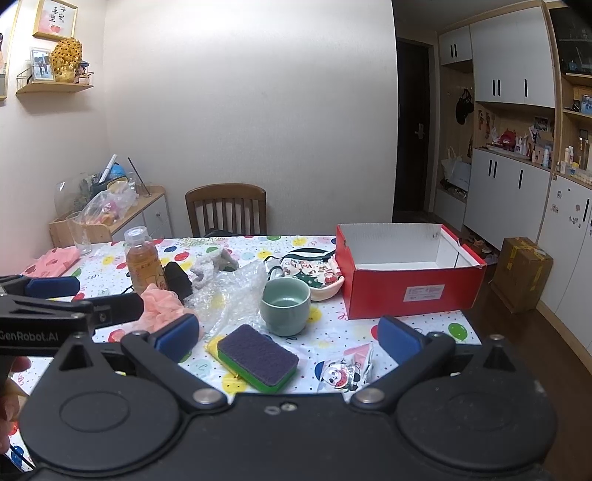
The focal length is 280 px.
<question>depth from camera for the surface at x=488, y=137</question>
<answer>I'd say 2.02 m.</answer>
<question>If I'm looking through this camera, how far away is the surface at x=426, y=205?</question>
<answer>3.14 m, roughly.</answer>
<question>Determine the additional camera distance of the surface at x=379, y=217 over the surface at x=71, y=139.</question>
<answer>0.63 m.</answer>
